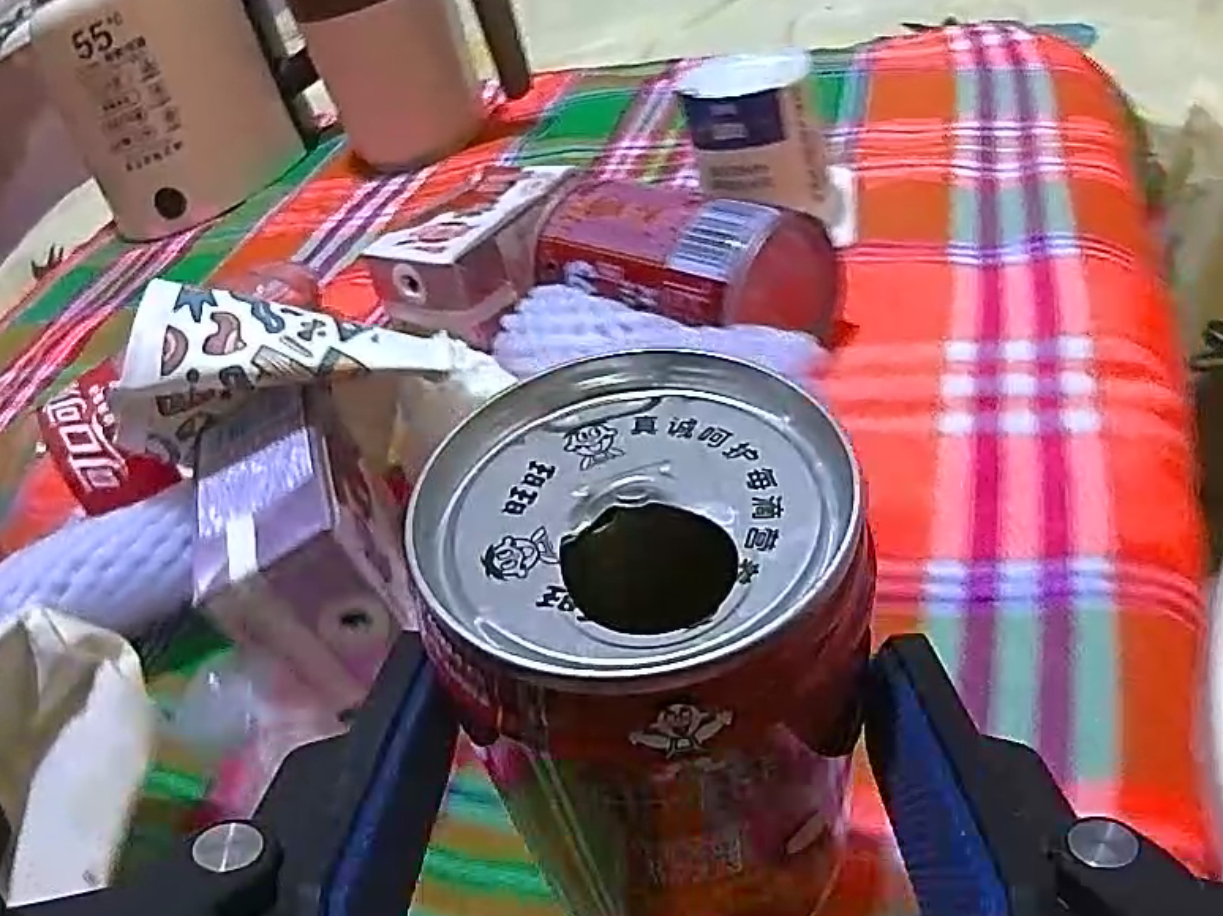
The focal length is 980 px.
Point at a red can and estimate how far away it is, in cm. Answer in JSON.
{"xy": [689, 256], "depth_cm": 26.0}
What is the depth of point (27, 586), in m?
0.22
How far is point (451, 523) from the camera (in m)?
0.10
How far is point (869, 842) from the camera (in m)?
0.17
